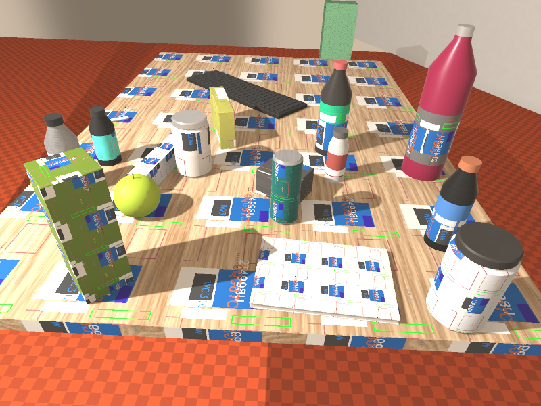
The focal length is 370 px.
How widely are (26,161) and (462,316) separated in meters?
2.705

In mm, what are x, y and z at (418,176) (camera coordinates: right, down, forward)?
(330, -59, 832)

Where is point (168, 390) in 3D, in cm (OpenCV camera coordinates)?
(-34.9, 63.8, 127.3)

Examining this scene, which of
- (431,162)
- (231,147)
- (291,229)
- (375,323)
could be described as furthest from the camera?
(231,147)

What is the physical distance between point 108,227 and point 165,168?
0.322m

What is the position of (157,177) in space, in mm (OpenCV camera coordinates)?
(-235, -53, 781)

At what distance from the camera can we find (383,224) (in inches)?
27.83

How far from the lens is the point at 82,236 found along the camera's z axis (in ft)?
1.583

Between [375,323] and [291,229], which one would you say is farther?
[291,229]

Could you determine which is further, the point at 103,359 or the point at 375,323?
the point at 103,359

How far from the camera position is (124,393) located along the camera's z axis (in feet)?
4.137

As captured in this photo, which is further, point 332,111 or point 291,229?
point 332,111

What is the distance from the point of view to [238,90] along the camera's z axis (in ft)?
3.979

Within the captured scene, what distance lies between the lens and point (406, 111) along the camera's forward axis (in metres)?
1.147

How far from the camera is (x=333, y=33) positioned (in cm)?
247.5

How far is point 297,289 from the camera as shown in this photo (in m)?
0.563

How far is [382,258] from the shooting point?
621mm

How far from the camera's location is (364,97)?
48.73 inches

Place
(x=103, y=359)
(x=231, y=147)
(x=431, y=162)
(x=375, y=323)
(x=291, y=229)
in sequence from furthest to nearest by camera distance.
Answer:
(x=103, y=359), (x=231, y=147), (x=431, y=162), (x=291, y=229), (x=375, y=323)

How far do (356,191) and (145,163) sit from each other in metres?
0.445

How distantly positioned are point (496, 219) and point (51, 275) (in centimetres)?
219.7

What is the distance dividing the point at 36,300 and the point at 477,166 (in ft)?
2.242

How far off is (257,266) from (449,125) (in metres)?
0.488
